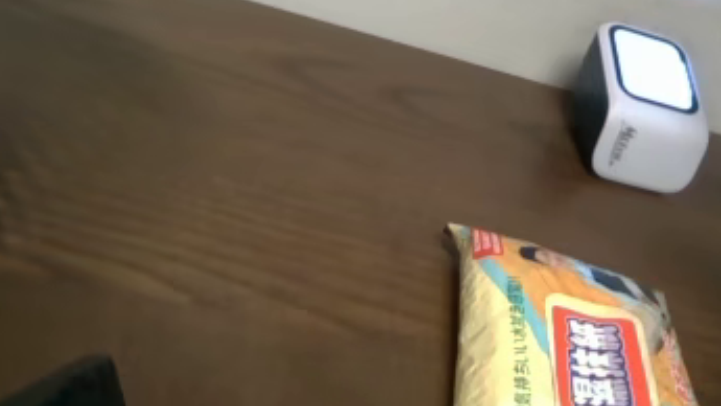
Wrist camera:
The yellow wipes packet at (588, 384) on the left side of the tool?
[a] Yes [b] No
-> b
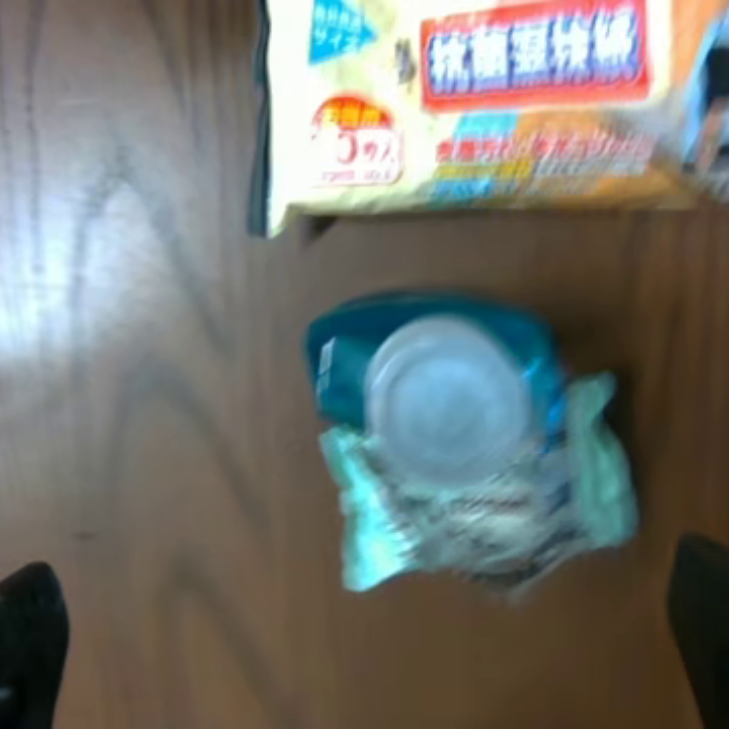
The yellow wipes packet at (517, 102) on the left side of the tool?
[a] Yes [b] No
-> b
